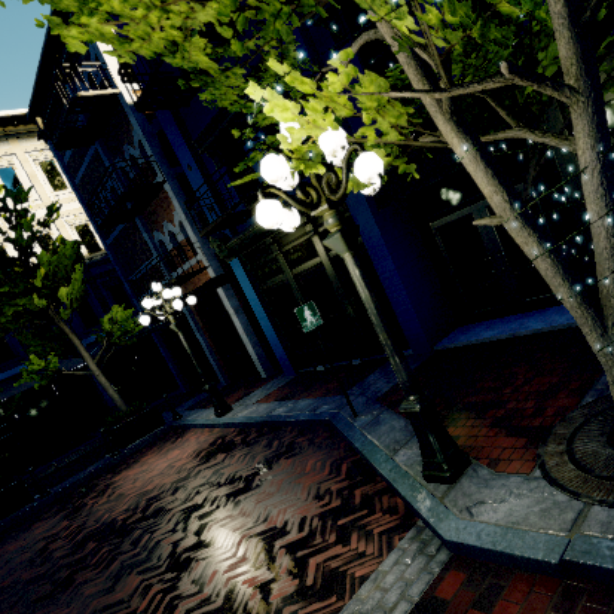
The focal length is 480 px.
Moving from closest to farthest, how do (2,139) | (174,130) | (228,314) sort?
(174,130) < (228,314) < (2,139)

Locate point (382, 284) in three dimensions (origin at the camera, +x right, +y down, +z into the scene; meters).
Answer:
(1.54, -0.41, 9.32)

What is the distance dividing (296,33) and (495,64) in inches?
210

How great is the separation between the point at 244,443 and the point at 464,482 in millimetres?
6071

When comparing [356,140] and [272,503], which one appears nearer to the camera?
[356,140]

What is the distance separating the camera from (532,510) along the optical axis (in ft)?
11.3

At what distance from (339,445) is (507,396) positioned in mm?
2681

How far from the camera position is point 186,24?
4419 mm

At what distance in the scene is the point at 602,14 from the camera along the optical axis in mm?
3326

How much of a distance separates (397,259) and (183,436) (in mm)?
7699

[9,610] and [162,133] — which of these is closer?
[9,610]

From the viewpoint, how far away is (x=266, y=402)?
11.7 meters

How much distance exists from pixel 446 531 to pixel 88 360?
1304cm

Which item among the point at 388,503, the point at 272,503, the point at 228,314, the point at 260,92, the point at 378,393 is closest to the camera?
the point at 260,92

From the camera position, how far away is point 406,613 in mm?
3295

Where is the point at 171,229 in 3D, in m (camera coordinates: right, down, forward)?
(-4.12, -2.37, 15.98)

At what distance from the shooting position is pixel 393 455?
18.2 ft

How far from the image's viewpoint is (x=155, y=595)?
5464 mm

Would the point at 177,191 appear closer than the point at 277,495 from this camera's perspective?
No

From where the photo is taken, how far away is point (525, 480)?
12.6ft

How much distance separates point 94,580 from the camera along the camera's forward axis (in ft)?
22.0

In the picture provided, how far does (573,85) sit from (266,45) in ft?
9.19

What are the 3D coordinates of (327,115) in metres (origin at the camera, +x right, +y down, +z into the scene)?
(0.19, -1.50, 3.88)
